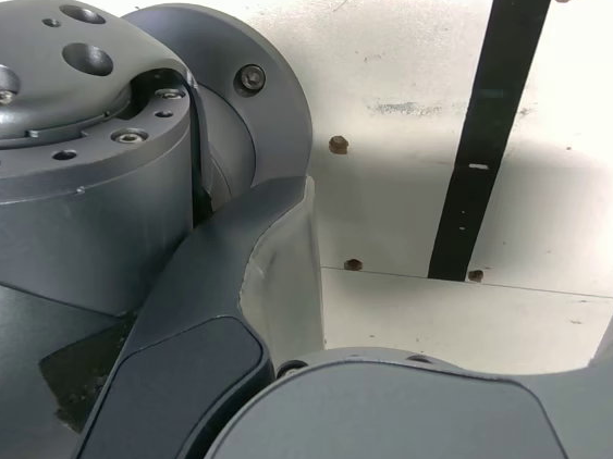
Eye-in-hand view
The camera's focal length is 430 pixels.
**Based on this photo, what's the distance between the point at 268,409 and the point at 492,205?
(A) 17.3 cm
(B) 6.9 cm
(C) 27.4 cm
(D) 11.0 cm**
A

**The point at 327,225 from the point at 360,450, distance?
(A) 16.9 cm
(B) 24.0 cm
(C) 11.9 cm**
A

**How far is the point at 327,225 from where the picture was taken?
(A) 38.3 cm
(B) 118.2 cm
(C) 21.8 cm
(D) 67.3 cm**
C

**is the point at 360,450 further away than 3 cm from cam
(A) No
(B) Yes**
B

